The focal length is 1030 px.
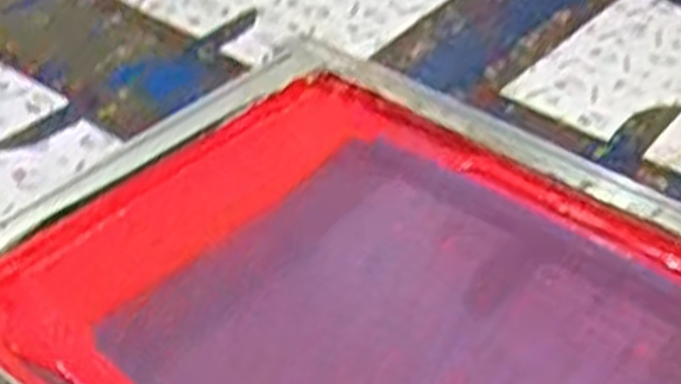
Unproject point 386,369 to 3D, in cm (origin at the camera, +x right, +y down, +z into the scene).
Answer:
(3.1, 12.1, 70.1)

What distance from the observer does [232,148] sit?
2.967 ft

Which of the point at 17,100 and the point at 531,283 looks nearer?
the point at 531,283

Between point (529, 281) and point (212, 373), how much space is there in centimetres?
26.7

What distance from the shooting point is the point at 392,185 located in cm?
88.9

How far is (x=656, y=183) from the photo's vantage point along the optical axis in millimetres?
977

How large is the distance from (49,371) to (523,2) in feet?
2.612

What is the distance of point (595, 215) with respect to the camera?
901 millimetres

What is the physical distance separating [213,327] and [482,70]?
1.736 feet

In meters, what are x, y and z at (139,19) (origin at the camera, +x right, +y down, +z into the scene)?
(-0.219, -0.187, 1.121)

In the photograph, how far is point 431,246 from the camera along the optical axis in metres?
0.829

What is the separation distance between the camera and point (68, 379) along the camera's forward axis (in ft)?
2.216

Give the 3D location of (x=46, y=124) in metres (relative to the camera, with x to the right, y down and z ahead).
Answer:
(-0.269, -0.062, 0.928)

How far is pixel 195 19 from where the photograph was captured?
113.6cm

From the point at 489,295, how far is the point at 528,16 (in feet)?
1.764

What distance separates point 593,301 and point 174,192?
1.126 ft

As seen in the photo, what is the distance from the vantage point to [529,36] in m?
1.198

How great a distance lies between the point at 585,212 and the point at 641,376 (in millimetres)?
199

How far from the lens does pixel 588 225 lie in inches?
35.36
